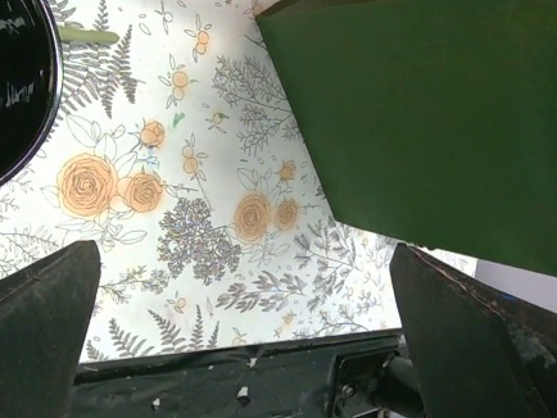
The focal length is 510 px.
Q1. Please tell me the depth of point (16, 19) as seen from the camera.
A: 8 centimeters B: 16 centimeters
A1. B

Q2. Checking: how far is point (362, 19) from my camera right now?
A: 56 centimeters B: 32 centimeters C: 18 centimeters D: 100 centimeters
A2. B

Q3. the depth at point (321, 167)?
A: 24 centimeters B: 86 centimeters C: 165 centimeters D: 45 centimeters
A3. D

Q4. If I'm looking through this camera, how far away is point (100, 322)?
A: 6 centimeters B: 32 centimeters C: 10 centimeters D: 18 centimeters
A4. B

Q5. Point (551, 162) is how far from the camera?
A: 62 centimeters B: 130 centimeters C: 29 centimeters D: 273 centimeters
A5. C

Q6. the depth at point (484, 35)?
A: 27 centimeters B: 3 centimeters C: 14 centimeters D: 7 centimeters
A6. A

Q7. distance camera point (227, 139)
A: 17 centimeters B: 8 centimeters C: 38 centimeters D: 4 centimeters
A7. C

